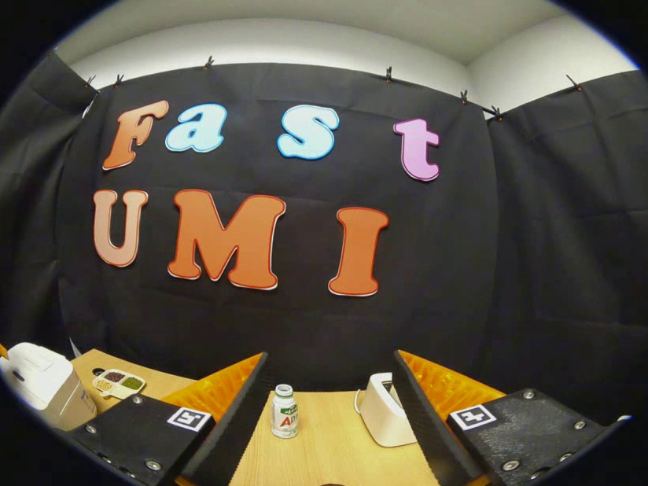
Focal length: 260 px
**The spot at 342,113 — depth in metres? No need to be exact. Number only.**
0.80

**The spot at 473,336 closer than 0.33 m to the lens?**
No

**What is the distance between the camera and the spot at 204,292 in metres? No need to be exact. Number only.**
0.73

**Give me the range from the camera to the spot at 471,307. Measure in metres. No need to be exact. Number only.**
0.83

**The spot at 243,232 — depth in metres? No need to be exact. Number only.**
0.74

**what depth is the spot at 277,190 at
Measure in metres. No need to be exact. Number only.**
0.76

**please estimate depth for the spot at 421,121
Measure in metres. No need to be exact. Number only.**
0.84

